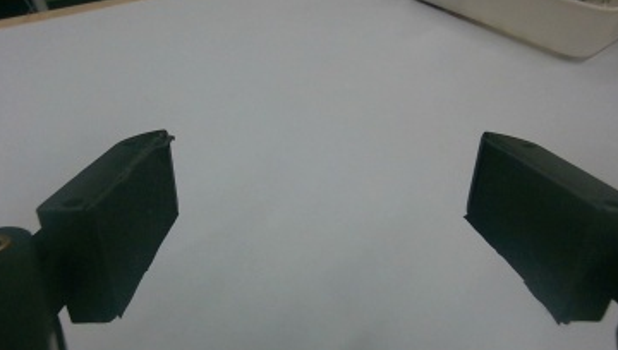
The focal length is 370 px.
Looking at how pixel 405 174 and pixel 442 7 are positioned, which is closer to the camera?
pixel 405 174

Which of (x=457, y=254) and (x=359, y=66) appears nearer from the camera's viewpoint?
(x=457, y=254)

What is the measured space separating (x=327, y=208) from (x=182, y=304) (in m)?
0.09

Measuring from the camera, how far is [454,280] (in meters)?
0.18

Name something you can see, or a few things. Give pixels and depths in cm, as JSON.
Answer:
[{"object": "cream tray", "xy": [529, 16], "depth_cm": 36.4}]

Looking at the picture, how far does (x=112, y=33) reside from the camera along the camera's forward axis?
0.34 meters

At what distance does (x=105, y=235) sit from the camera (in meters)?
0.07

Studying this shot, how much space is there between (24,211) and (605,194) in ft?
0.76

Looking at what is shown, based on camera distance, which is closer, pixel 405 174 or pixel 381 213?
pixel 381 213

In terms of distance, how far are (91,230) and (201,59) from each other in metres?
0.28

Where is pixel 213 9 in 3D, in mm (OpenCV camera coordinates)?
(-102, -178, 395)

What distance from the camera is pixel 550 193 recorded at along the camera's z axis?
7.5cm

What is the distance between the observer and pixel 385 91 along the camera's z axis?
0.30 metres

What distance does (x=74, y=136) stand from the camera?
23.0 centimetres

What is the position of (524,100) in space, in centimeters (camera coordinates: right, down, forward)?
(17.4, -6.0, 30.2)

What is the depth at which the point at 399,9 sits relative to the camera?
43.1 cm

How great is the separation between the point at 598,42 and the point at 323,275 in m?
0.35

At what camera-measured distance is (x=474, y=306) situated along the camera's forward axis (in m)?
0.17
